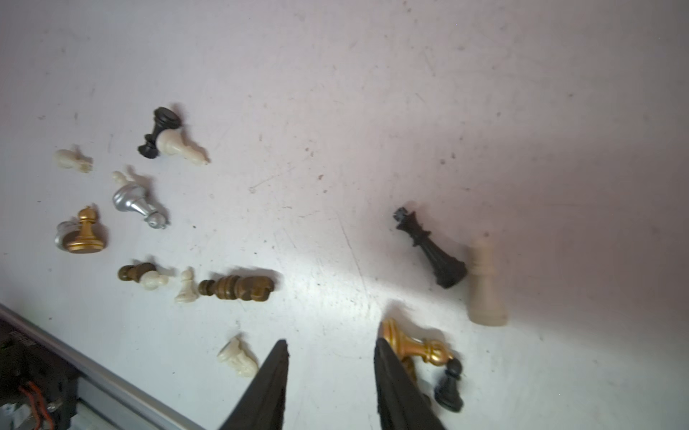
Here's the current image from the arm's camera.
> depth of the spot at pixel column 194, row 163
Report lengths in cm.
19.4cm
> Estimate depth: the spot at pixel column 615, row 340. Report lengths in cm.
12.2cm
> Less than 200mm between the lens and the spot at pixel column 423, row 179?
yes
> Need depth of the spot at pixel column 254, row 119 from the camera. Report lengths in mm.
179mm
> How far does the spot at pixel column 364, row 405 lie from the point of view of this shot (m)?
0.166m
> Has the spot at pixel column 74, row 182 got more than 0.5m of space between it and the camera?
no
